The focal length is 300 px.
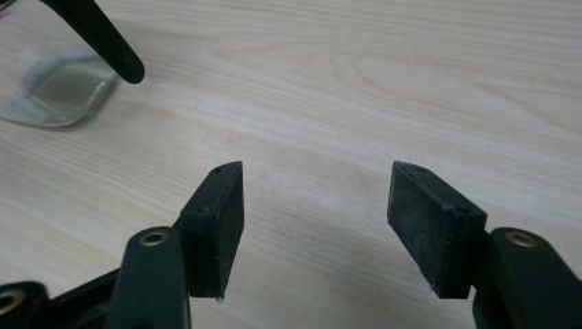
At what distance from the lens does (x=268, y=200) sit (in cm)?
13.8

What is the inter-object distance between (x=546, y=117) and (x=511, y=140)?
0.024m

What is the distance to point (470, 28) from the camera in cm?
18.1

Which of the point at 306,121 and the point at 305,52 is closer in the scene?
the point at 306,121

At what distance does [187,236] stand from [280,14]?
7.51 inches

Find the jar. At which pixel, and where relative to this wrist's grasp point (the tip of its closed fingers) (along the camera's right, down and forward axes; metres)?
[58, 88], offset (-0.165, -0.058, 0.087)

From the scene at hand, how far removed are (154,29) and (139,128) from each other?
0.314 feet

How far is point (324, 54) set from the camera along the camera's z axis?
7.27 inches

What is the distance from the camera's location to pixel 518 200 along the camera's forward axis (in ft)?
0.407

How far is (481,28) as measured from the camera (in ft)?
0.589

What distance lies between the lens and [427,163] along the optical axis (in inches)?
5.42

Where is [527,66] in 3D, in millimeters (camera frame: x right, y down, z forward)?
(128, -53, 160)

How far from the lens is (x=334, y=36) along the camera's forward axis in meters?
0.192

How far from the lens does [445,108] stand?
6.00 inches

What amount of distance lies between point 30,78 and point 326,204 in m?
0.227

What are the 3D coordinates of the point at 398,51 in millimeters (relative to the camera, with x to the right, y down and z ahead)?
(65, -68, 178)

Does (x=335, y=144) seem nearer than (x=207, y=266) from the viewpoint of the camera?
No

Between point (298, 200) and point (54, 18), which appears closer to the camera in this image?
point (298, 200)
